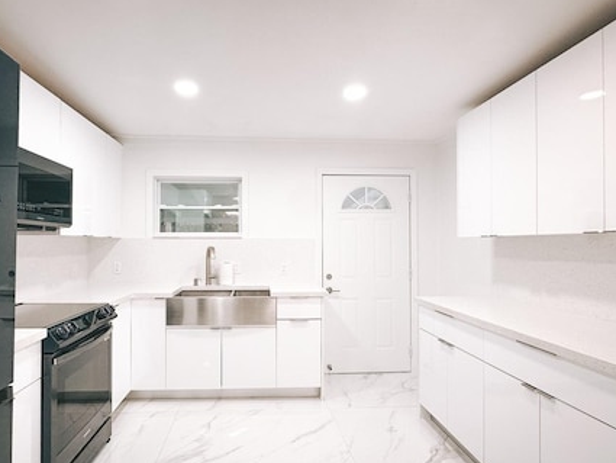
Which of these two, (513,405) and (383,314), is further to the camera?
(383,314)

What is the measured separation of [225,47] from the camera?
75.7 inches

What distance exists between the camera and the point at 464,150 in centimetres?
279

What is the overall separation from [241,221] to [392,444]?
2.28m

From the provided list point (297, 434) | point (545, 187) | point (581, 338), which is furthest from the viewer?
point (297, 434)

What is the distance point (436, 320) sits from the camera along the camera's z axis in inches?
102

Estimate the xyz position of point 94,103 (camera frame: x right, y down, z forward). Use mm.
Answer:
(-1585, -941, 2632)

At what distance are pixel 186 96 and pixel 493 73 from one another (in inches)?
76.8

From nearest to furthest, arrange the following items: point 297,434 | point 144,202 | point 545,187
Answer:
point 545,187 < point 297,434 < point 144,202

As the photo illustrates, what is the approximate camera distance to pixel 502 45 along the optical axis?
2.03 m

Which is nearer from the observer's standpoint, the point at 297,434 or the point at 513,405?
the point at 513,405

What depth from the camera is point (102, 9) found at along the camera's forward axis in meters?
1.58

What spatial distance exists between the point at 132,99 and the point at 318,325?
88.9 inches

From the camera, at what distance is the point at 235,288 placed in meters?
3.41

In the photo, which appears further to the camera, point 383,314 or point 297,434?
point 383,314

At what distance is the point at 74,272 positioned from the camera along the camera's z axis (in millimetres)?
3094

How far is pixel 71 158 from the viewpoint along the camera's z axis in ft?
7.86

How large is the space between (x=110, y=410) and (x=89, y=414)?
36 centimetres

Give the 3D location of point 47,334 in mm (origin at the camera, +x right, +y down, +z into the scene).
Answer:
(-1207, 475, 1587)

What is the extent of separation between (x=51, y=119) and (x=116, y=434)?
210cm

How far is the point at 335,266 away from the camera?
3778 millimetres

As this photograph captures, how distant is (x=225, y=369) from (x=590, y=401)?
93.0 inches

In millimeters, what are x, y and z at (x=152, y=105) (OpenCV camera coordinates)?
(-1167, -937, 2695)
